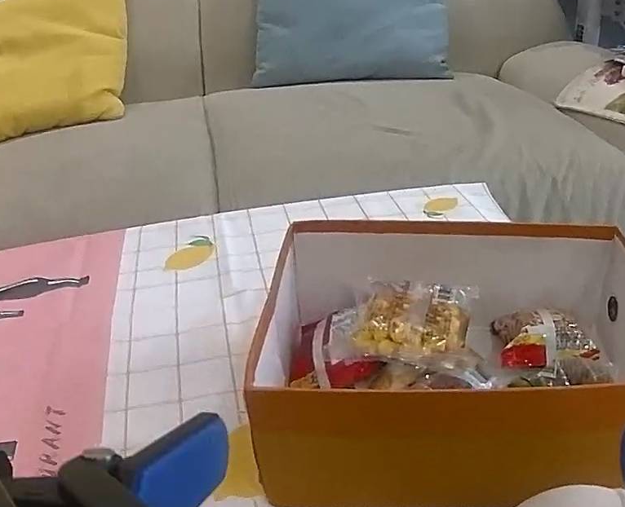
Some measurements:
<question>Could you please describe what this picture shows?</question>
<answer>An open orange-brown box holding several packaged food items sits on a table with a lemon-patterned cloth, in front of a light-coloured sofa with yellow and blue cushions.</answer>
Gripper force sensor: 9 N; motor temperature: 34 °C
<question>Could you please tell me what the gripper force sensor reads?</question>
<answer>The gripper force sensor reads 9 N.</answer>
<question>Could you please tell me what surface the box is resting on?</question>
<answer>A cloth-covered table</answer>
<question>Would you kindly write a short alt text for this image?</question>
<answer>An open box of packaged snacks on a patterned tablecloth near a sofa.</answer>
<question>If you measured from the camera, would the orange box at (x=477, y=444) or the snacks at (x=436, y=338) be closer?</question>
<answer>the orange box</answer>
